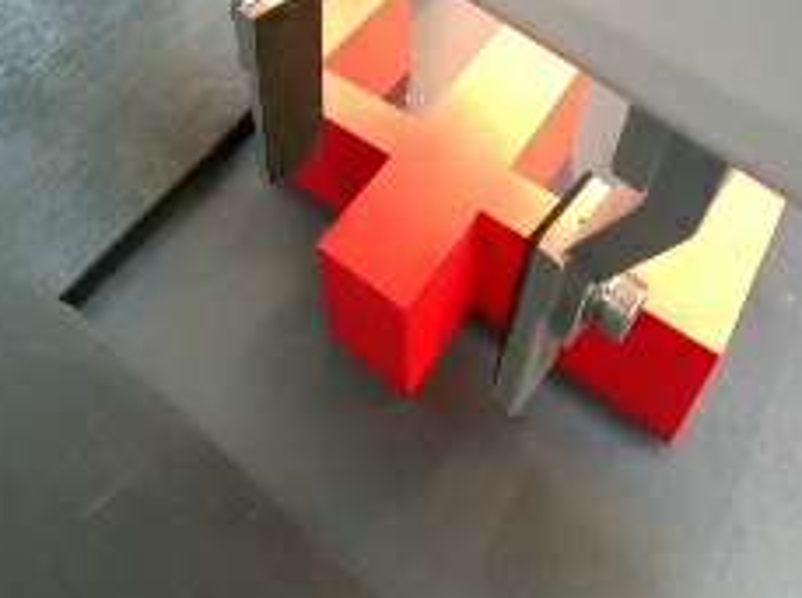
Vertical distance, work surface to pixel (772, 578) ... 0.0cm
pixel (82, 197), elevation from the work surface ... 1.9cm
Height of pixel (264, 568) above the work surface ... 2.2cm
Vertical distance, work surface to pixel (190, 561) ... 3.3cm
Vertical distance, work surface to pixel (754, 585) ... 0.0cm
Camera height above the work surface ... 13.3cm
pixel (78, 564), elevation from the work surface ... 4.7cm
